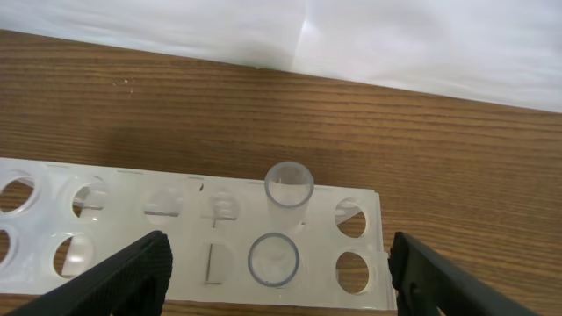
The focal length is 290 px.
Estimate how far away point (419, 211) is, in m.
0.241
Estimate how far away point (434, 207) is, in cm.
24.4
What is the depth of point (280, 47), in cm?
25.2
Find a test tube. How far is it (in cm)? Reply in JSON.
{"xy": [290, 180], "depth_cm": 14.3}
